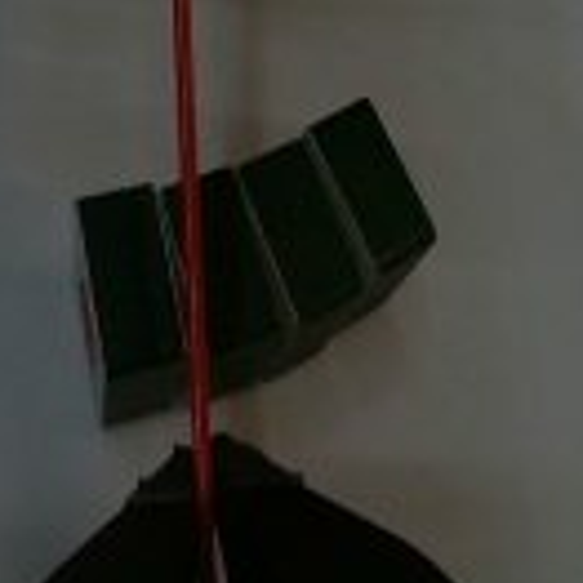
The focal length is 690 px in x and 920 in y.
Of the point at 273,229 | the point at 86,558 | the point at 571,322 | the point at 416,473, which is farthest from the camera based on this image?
the point at 571,322

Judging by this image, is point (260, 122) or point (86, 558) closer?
point (86, 558)

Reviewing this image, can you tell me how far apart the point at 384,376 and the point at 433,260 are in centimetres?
3.3

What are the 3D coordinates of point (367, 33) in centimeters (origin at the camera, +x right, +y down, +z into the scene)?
(2.4, -6.3, 23.4)

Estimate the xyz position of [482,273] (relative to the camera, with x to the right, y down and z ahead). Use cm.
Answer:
(5.7, -0.4, 21.8)

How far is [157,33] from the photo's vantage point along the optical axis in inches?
8.48

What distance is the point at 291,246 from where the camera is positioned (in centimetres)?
16.4

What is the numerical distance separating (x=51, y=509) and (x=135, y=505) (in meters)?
0.073

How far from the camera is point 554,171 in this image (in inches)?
9.28

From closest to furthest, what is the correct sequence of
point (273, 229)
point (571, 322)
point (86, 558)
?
point (86, 558) → point (273, 229) → point (571, 322)

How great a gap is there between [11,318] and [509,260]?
0.487ft

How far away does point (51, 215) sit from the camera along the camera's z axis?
7.45 inches

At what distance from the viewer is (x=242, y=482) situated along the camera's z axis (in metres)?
0.113

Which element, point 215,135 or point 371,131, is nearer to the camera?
point 371,131

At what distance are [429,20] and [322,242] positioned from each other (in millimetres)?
103

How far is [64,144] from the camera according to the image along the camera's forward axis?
19.7 centimetres

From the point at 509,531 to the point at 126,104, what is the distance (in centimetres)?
14.3

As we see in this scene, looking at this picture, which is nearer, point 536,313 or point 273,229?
point 273,229

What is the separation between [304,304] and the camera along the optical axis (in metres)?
0.161

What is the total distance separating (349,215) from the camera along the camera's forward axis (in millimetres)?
168

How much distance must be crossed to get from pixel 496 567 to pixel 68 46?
0.549 ft

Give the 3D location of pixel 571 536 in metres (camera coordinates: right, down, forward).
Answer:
(0.077, 0.051, 0.199)

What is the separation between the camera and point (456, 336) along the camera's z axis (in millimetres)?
209
